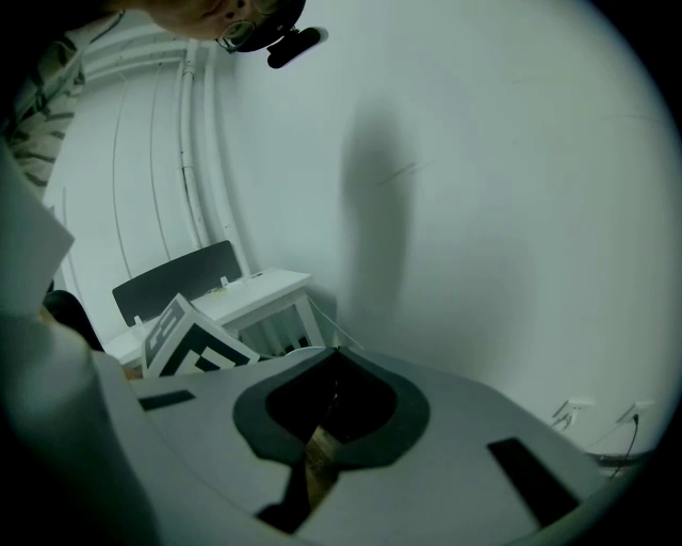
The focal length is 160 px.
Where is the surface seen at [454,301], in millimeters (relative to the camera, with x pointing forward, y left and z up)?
(339, -279, -73)

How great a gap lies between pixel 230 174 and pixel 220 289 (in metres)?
0.816

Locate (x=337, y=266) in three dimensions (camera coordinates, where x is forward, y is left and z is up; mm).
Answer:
(631, 7, 20)

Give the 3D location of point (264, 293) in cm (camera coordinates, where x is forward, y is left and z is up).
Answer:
(49.3, 24.0, -7.3)

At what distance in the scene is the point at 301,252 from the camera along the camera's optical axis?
811 mm

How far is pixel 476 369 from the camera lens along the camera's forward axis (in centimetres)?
33.3

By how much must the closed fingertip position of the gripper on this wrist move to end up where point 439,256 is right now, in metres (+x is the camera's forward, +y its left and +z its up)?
(0.225, -0.235, 0.086)

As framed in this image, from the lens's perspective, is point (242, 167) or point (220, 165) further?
point (242, 167)

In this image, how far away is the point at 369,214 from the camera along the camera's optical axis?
1.410 ft

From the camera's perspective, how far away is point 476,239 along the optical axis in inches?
10.18

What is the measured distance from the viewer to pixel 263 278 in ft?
2.456

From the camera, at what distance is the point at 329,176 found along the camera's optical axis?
1.559ft

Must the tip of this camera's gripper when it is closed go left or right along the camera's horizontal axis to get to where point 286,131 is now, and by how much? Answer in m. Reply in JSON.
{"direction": "left", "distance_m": 0.218}

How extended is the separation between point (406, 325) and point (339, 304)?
329mm

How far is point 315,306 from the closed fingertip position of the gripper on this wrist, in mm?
849

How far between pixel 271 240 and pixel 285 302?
0.714 metres

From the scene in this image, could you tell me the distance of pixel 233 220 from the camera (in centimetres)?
91.7

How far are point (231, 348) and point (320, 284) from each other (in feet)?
2.254

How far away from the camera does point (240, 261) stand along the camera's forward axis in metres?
0.929

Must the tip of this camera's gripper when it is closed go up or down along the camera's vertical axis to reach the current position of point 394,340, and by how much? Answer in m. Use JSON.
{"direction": "down", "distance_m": 0.203}

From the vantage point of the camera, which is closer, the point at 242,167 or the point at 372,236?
the point at 372,236

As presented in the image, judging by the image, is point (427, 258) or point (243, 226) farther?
point (243, 226)

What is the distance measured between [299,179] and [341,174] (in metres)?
0.241

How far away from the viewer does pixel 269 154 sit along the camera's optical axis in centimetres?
69.8

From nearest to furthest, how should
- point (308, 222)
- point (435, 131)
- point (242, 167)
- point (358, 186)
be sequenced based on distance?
point (435, 131) < point (358, 186) < point (308, 222) < point (242, 167)

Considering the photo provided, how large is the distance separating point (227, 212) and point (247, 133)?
0.571 m

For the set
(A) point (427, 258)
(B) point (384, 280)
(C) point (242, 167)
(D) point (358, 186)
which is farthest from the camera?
(C) point (242, 167)
